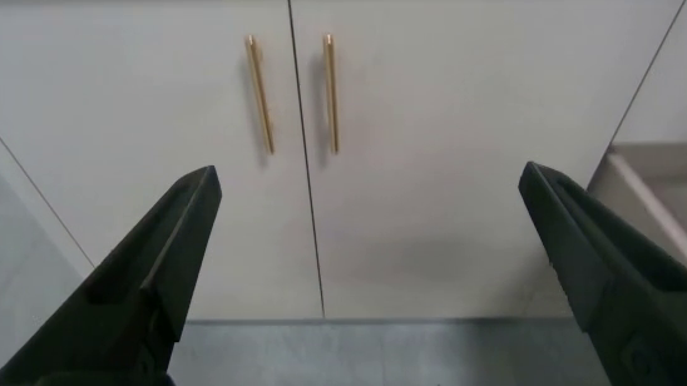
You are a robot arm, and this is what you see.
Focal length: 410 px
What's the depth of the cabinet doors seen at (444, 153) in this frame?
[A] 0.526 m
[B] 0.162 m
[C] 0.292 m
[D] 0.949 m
[A] 0.526 m
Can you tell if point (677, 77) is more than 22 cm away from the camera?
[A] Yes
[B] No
[A] Yes
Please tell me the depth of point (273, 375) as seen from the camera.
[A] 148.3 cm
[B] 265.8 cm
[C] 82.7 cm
[C] 82.7 cm
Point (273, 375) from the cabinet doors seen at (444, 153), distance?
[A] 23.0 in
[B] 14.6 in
[A] 23.0 in
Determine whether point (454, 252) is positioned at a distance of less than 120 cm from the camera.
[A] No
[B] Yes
[B] Yes
